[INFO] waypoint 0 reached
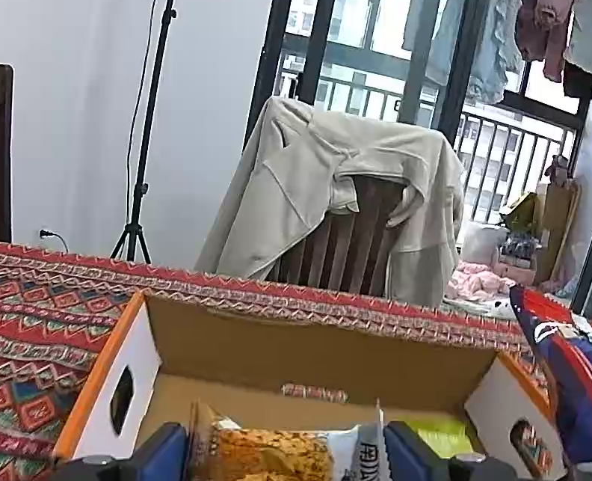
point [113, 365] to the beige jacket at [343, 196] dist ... 0.96 m
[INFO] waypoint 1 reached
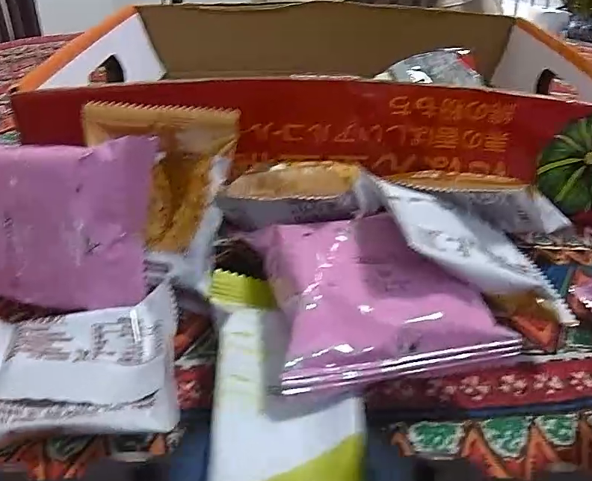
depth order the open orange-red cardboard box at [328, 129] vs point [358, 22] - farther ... point [358, 22]
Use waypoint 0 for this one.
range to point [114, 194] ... 1.89 m
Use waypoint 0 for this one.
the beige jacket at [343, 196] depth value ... 1.26 m
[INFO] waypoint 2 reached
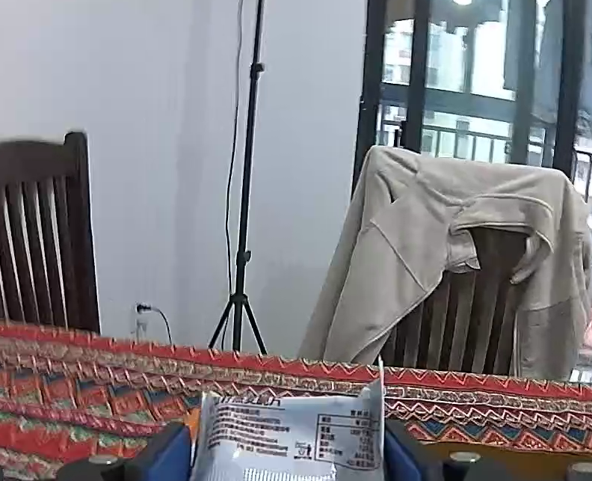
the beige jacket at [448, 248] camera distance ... 1.09 m
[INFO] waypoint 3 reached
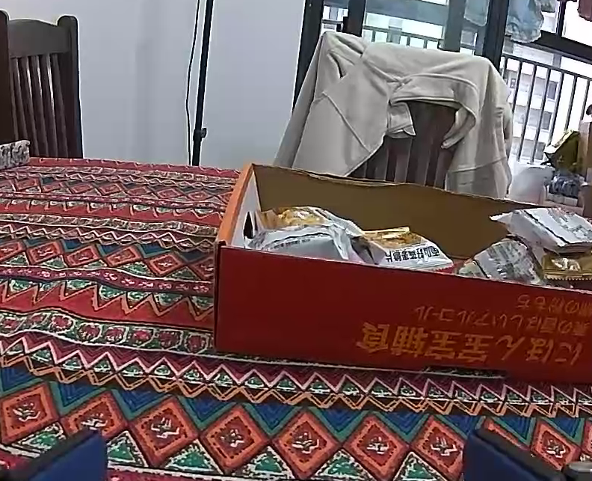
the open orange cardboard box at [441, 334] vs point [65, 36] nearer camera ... the open orange cardboard box at [441, 334]
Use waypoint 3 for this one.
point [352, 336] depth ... 0.33 m
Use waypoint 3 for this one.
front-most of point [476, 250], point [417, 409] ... point [417, 409]
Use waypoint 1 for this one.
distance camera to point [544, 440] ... 0.17 m
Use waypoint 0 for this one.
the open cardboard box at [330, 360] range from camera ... 0.47 m
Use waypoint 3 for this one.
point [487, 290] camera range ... 0.32 m
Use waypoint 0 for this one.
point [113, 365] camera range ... 0.34 m
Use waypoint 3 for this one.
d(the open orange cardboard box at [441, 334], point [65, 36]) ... 1.12 m
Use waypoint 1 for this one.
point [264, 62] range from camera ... 0.46 m
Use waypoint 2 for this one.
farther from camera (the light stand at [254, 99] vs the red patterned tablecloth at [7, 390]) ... the light stand
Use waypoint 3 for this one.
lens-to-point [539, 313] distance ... 0.32 m
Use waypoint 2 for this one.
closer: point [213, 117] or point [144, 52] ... point [144, 52]
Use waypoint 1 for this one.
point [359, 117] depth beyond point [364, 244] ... 0.06 m
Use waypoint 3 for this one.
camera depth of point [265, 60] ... 1.93 m
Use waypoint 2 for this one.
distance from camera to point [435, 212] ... 1.10 m
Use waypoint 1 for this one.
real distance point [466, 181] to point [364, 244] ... 0.06 m
